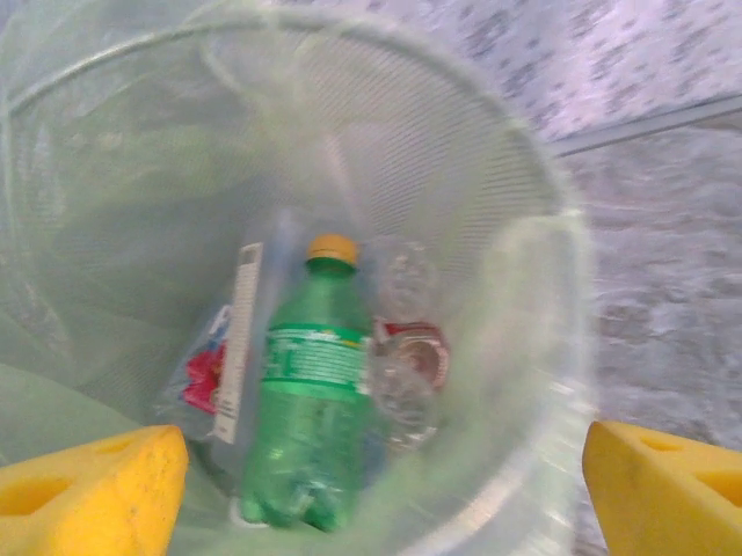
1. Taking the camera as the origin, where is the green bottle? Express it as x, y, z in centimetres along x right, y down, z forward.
(-3.5, 8.7, 22.1)
